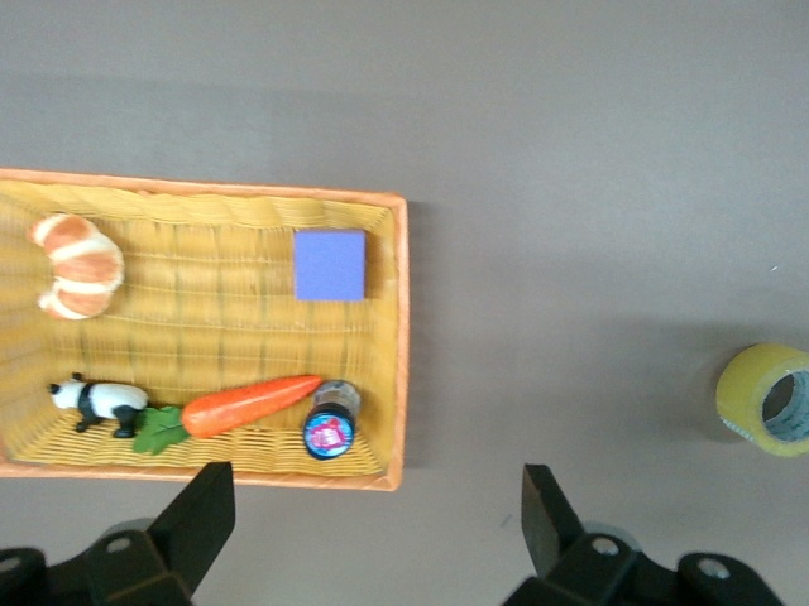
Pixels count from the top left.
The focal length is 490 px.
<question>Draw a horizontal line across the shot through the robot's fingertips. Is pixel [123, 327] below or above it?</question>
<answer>above</answer>
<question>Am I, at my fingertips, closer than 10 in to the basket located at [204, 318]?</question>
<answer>nope</answer>
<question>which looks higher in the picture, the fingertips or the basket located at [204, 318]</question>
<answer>the basket located at [204, 318]</answer>
